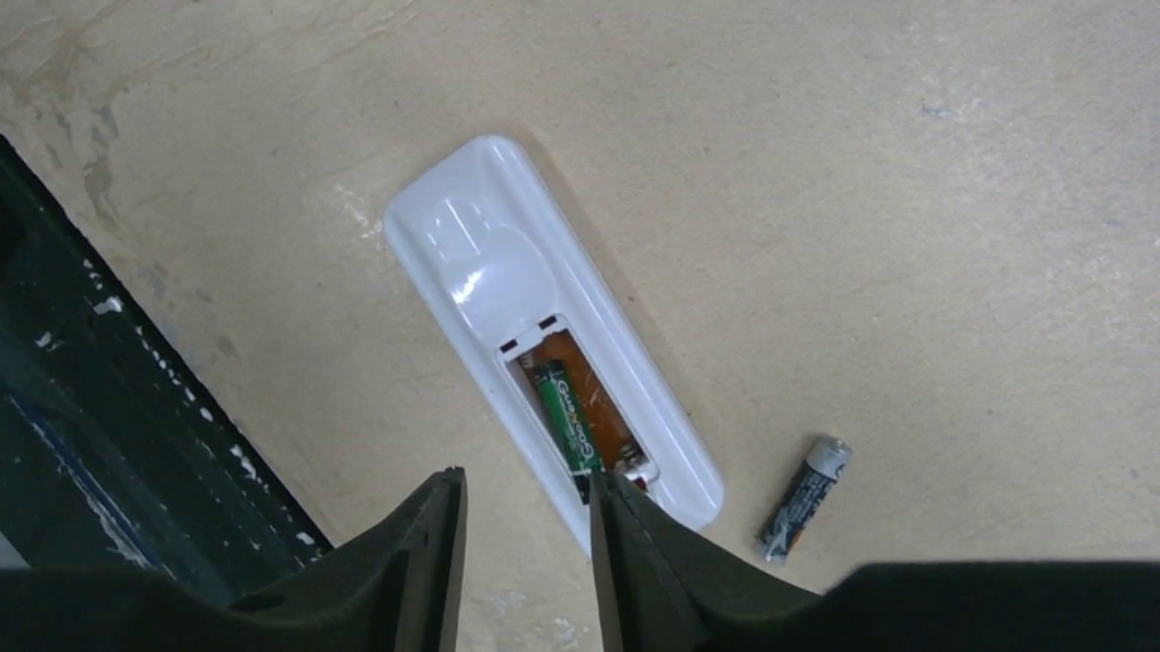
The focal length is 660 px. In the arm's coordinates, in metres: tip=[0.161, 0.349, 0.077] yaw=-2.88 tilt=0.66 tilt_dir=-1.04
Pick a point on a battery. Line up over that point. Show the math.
Battery: pixel (819, 470)
Where the gripper would land: (561, 418)
Offset right in the image ≈ 0.075 m
Offset up in the image ≈ -0.016 m
Image right, in the arm's axes = (cos(yaw), sin(yaw)) = (cos(-2.88), sin(-2.88)) = (-0.966, -0.259)
Image up, in the arm's axes = (-sin(yaw), cos(yaw)) = (0.259, -0.966)
Move = offset right * image right + offset up * image up = 0.075 * (-0.966, -0.259) + (-0.016) * (0.259, -0.966) = (-0.077, -0.004) m
Target = tip + move = (0.161, 0.349) + (-0.077, -0.004) = (0.084, 0.345) m
Distance to move = sqrt((-0.077)^2 + (-0.004)^2) = 0.077 m
Already lined up (within 0.02 m)? 0.077 >= 0.02, so no
